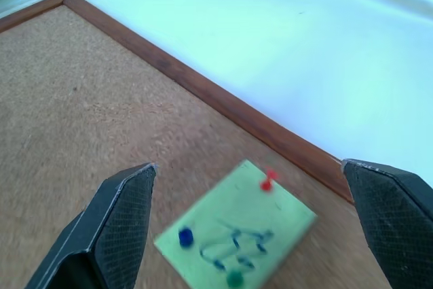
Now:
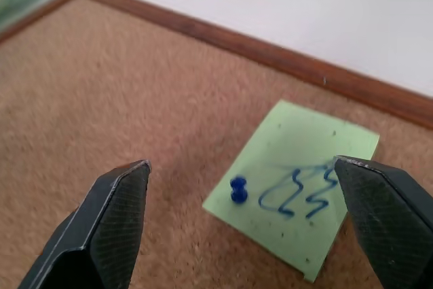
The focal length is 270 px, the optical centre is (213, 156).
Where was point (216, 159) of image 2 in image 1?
[171, 204]
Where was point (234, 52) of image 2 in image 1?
[203, 99]
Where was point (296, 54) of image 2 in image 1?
[255, 111]
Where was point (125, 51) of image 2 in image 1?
[102, 78]
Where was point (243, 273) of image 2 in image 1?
out of view
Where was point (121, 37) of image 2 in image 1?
[100, 61]
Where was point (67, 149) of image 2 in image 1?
[36, 175]
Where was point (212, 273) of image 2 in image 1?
out of view
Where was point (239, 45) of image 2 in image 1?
[208, 93]
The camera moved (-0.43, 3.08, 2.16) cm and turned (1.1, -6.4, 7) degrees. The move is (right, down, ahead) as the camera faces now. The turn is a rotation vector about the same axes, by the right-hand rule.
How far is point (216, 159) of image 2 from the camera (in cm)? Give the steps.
Same point in image 1: (171, 204)
Lens distortion: small
Without the rotation = (171, 204) rotated by (-1.1, 6.4, -7) degrees = (208, 212)
Shift in y = 212 - 159 = 53 px
Pixels from centre = 212 - 156 = 56 px
Depth = (focal length × move down - pixels from centre × move ahead) / shift = (270 × 3.08 - 56 × 2.16) / 53 = (831.6 - 120.96) / 53 = 710.64 / 53 = 13.4 cm
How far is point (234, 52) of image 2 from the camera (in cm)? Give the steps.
Same point in image 1: (203, 99)
Lens distortion: small
Without the rotation = (203, 99) rotated by (-1.1, 6.4, -7) degrees = (227, 104)
Shift in y = 104 - 52 = 52 px
Pixels from centre = 104 - 156 = -52 px
Depth = (focal length × move down - pixels from centre × move ahead) / shift = (270 × 3.08 - (-52) × 2.16) / 52 = (831.6 - (-112.32)) / 52 = 943.92 / 52 = 18.2 cm
